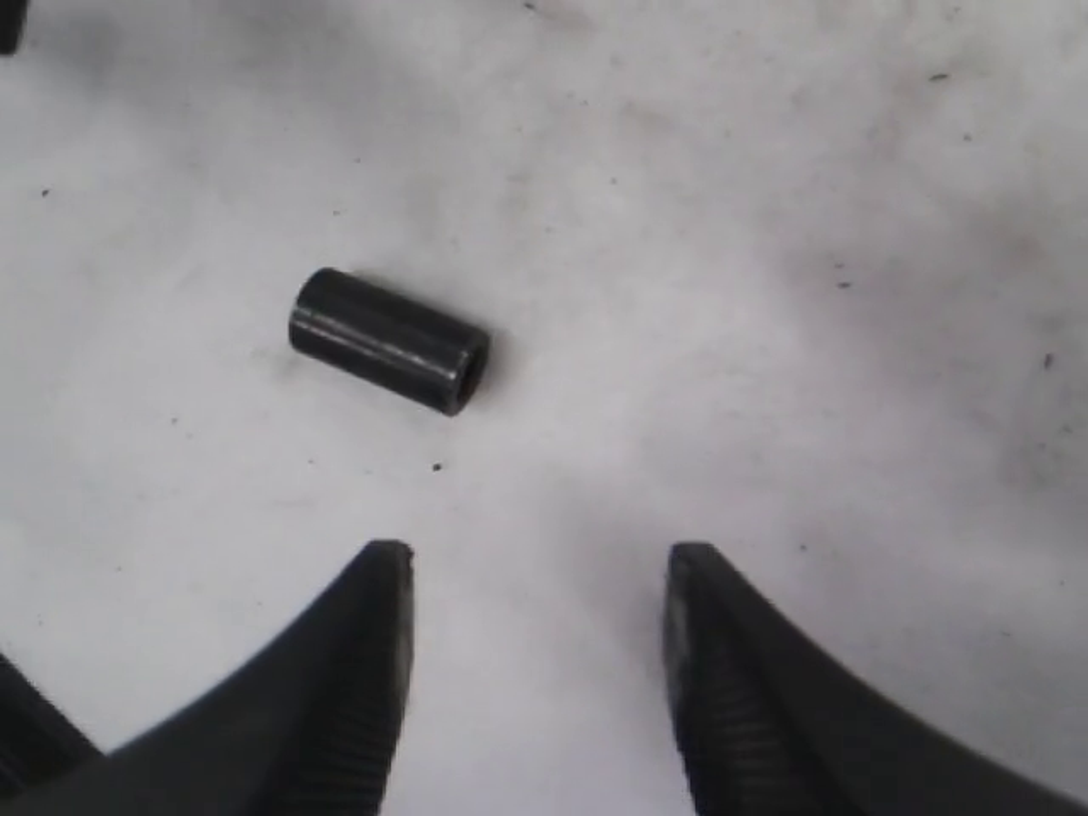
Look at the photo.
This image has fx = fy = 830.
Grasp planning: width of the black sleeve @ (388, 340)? about 0.017 metres
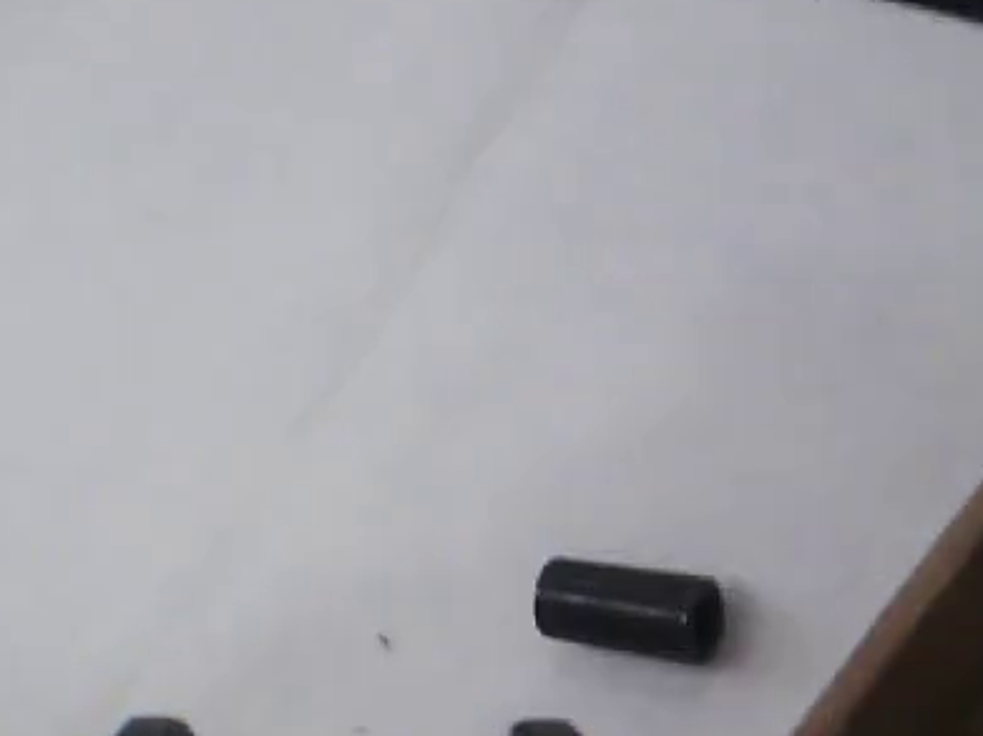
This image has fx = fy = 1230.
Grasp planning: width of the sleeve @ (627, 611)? about 0.017 metres
